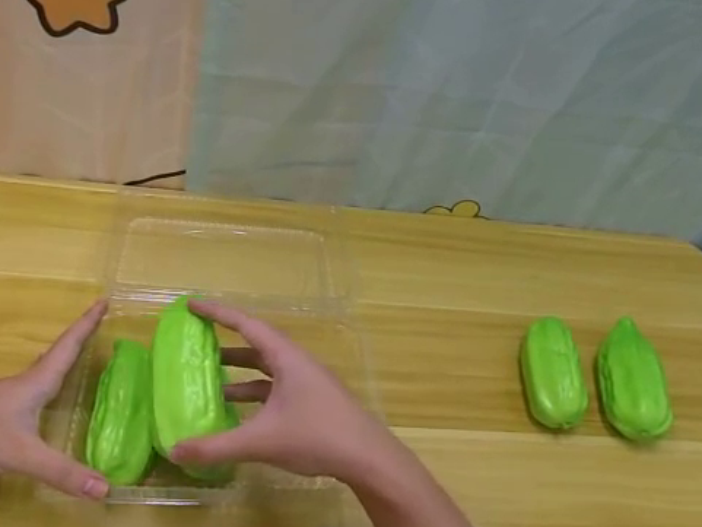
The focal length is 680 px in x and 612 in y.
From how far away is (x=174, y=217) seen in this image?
665 millimetres

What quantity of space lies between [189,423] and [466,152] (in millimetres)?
439

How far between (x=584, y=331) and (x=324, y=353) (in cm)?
27.5

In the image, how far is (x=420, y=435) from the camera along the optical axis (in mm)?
559

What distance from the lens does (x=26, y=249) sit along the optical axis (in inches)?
23.52

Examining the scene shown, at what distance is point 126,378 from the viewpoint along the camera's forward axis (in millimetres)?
478

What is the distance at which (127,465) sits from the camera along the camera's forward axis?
1.449 ft

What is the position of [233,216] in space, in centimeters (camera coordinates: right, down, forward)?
(-12.0, -5.4, 68.2)

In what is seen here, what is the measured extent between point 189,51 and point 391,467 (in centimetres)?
43.1

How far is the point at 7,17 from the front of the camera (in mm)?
546

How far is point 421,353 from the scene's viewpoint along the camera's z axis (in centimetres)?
61.7

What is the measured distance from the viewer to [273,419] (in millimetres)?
382

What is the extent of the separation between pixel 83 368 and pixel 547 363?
373 millimetres

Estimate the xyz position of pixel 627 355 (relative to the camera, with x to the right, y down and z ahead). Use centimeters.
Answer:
(24.0, 8.8, 61.7)

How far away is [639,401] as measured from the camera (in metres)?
0.581

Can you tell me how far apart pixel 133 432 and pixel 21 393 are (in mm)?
78

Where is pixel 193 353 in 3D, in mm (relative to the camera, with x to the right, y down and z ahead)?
(-100, 63, 427)
